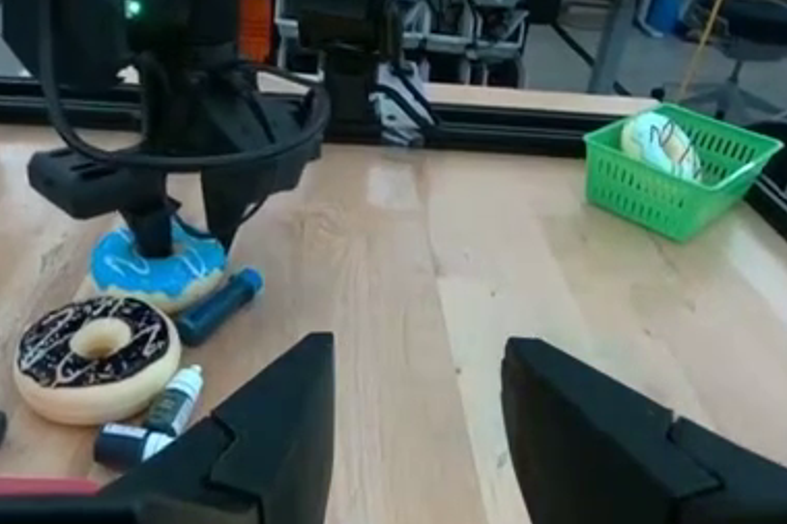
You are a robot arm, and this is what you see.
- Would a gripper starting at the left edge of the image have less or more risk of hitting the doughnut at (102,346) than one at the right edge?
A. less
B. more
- B
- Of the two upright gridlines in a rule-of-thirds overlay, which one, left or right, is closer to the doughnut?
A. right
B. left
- B
